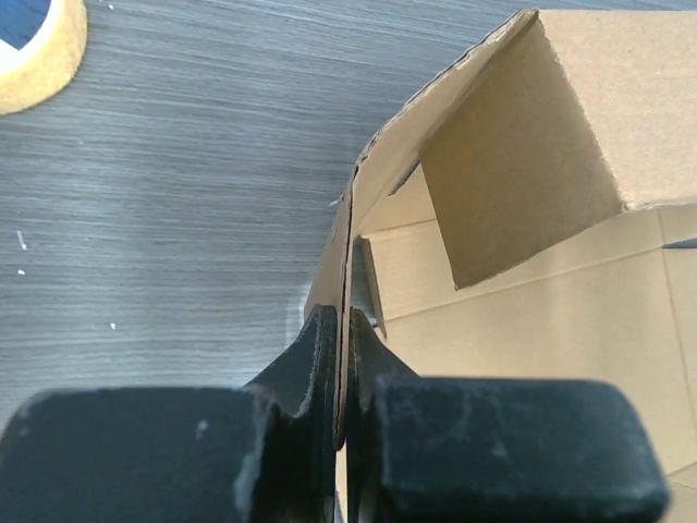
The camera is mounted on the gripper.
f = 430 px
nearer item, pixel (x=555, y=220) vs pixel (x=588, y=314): Pixel (x=555, y=220).
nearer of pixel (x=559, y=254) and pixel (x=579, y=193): Pixel (x=579, y=193).
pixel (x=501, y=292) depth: 29.6 centimetres.
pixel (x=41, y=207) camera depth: 23.5 centimetres.
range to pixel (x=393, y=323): 27.6 centimetres.
